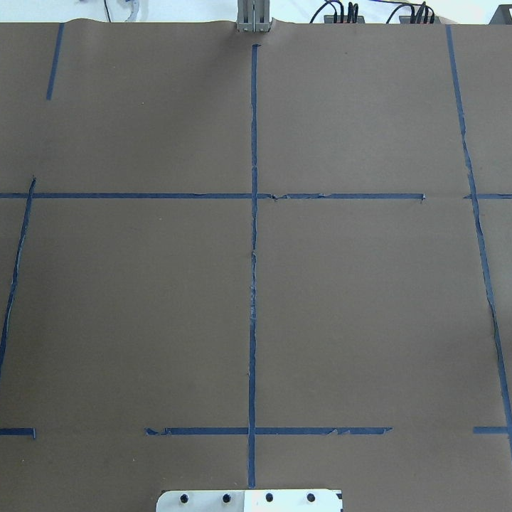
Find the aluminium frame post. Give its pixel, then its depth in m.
(253, 16), 0.992 m
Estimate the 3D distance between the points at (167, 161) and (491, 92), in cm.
65.2
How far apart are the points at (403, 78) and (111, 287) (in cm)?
69.5
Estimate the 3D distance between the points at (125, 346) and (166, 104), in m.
0.478
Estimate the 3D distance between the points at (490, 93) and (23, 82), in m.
0.929
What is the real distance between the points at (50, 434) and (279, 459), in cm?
35.0
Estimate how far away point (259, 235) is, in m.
0.867
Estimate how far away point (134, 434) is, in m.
0.755
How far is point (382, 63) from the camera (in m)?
1.009
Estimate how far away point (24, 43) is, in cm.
102.0
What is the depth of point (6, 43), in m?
1.019
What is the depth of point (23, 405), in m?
0.764
